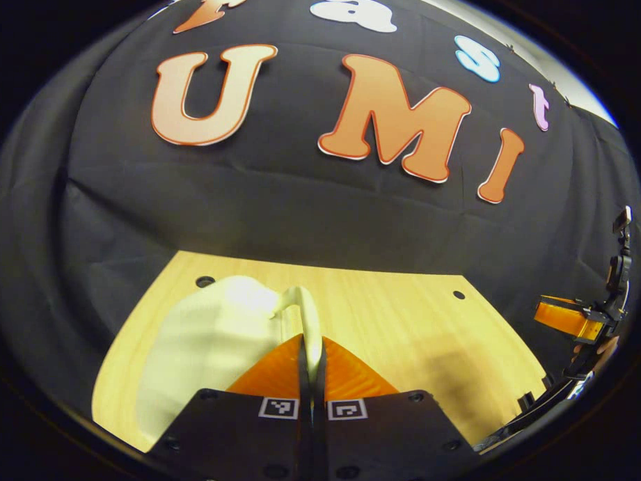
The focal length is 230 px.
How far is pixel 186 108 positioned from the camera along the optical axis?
373 mm

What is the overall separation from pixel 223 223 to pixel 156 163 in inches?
10.93

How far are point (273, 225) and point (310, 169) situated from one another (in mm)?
207

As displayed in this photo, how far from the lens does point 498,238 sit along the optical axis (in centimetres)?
68.4

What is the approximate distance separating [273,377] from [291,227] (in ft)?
1.822

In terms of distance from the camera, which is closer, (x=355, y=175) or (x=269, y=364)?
(x=269, y=364)

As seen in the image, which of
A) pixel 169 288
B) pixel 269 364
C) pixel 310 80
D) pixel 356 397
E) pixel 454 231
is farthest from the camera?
pixel 454 231

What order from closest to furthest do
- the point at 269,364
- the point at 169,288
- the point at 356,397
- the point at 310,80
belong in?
1. the point at 356,397
2. the point at 269,364
3. the point at 310,80
4. the point at 169,288

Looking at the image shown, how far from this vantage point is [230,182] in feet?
1.684

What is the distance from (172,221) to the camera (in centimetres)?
54.7

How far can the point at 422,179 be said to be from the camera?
1.876 feet

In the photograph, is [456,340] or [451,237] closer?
[456,340]

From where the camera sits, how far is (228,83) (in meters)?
0.355

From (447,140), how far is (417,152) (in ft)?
0.361

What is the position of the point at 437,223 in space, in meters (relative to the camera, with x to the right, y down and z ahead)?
(0.392, -0.067, 0.673)

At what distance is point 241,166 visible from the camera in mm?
492

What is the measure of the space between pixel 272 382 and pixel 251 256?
61.9cm

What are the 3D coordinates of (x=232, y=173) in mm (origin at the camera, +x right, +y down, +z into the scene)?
(-218, -189, 500)

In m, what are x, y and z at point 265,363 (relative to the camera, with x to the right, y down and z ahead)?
(-0.028, 0.074, 0.098)

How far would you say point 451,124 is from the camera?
46.2 centimetres

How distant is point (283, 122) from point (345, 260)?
0.510 meters

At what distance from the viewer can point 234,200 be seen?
546 millimetres
